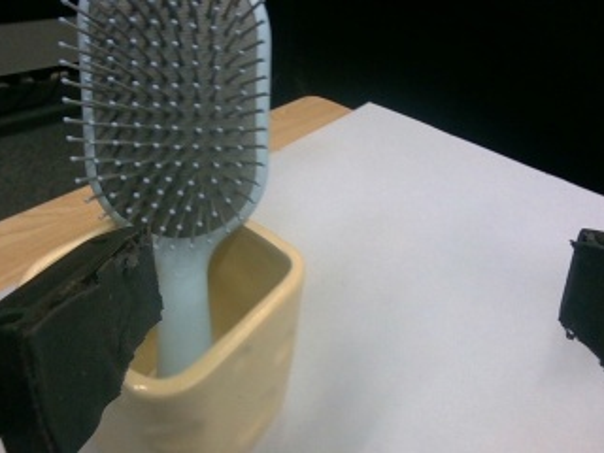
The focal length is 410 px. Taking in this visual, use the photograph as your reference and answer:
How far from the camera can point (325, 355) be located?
0.262 m

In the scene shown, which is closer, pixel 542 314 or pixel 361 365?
pixel 361 365

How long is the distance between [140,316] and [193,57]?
3.99 inches

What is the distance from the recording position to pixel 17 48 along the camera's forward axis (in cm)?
140.9

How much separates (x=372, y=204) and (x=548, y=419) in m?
0.221

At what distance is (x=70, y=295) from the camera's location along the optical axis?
0.065 metres

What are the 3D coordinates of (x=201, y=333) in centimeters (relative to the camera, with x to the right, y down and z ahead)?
(-4.4, 4.6, 18.0)

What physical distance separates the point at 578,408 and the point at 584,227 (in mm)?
220

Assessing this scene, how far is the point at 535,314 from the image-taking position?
0.304 meters

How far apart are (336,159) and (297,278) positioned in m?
0.304

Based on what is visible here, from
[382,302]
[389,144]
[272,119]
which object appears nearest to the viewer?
[382,302]

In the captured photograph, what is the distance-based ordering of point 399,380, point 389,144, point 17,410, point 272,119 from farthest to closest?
point 272,119 > point 389,144 > point 399,380 > point 17,410

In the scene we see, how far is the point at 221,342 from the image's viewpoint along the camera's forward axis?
136 mm

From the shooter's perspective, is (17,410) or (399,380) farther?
(399,380)

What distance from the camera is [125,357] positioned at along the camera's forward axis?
0.256ft

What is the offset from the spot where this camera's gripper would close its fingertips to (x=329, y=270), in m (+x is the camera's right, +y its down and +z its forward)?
(0.007, 0.027, 0.207)

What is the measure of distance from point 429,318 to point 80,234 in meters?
0.289

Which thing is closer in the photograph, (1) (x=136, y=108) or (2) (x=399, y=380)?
(1) (x=136, y=108)

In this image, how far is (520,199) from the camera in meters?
0.426

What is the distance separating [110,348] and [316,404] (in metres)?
0.187

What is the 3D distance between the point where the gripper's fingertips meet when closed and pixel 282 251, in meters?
0.063

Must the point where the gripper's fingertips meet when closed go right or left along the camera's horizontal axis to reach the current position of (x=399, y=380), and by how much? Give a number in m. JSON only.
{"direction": "right", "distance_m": 0.046}

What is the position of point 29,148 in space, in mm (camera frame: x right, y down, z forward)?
(-1005, -289, 1552)

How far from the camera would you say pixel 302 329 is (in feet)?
0.904

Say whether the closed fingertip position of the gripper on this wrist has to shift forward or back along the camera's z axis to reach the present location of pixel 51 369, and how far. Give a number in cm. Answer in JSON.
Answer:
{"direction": "back", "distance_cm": 5.4}

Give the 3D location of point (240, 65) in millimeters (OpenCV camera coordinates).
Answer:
(-22, -59, 152)

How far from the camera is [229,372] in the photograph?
0.136 meters
